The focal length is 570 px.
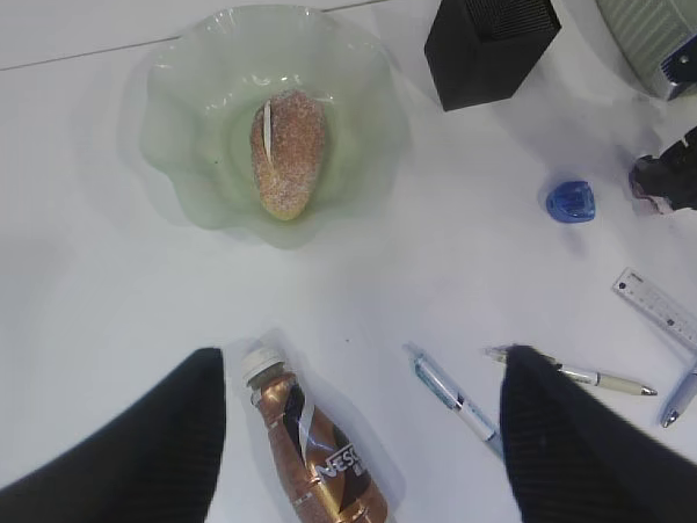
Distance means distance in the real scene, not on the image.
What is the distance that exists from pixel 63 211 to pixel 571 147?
46.3 cm

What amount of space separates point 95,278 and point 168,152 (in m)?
0.120

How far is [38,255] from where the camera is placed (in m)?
0.474

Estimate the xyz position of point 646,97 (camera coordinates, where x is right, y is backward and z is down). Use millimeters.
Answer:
(298, -567, -164)

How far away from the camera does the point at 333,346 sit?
0.477 m

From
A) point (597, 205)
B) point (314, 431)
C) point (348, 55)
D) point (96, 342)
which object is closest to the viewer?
point (314, 431)

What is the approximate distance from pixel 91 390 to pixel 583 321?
41.1 centimetres

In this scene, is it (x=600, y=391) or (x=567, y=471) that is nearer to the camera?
(x=567, y=471)

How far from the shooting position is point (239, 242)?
49.1 centimetres

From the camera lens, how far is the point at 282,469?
0.412 metres

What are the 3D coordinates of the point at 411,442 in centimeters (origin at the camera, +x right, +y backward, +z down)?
(5.0, -46.3, 14.4)

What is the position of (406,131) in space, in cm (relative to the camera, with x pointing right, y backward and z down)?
(4.9, -47.9, -11.0)

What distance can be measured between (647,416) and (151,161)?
0.458m

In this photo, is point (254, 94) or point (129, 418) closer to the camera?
point (129, 418)

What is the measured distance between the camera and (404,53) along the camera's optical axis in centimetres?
55.4

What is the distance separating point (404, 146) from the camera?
1.734 feet

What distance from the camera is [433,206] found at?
516 mm

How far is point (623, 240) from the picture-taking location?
1.724 feet

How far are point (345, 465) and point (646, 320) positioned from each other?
0.980 feet

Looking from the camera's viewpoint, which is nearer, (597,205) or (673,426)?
(673,426)

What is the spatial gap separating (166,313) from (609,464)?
43.5 centimetres

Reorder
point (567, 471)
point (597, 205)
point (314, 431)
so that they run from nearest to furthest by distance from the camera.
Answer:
1. point (567, 471)
2. point (314, 431)
3. point (597, 205)

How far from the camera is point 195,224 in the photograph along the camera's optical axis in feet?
1.466
